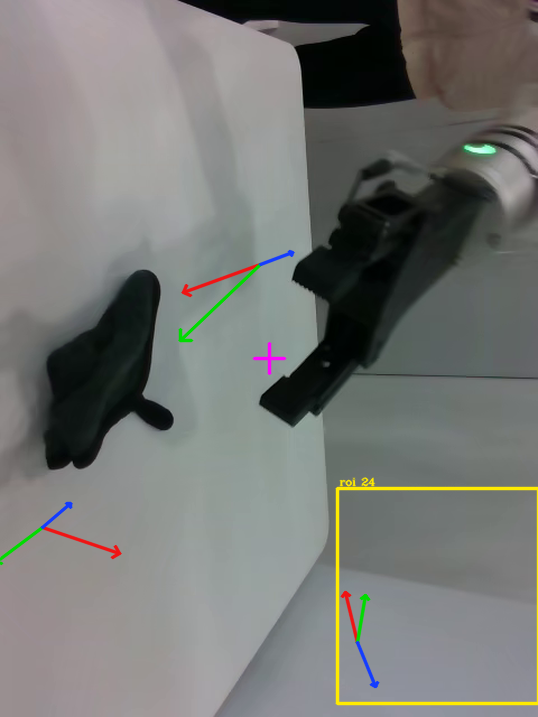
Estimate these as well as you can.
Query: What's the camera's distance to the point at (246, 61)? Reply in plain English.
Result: The point at (246, 61) appears at a camera distance of 60.9 cm.
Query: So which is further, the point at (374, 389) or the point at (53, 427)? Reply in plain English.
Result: In terms of distance to the camera, between the point at (374, 389) and the point at (53, 427) the larger belongs to the point at (374, 389).
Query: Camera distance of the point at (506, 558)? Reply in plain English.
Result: The distance from the camera to the point at (506, 558) comes out to 109.9 cm.
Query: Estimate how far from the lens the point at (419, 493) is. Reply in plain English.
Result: Seen from the camera, the point at (419, 493) lies at a depth of 132.0 cm.
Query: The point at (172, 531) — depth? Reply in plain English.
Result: The range from the camera to the point at (172, 531) is 54.0 cm.
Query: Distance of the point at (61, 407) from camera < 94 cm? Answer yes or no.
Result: Yes.
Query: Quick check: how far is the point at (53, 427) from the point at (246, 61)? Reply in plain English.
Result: The straight-line distance between the point at (53, 427) and the point at (246, 61) is 39.3 cm.
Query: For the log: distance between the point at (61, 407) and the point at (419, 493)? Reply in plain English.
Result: From the point at (61, 407) to the point at (419, 493) it is 104.6 cm.
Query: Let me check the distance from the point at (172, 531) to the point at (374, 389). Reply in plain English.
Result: The distance separating the point at (172, 531) and the point at (374, 389) is roughly 141.0 cm.
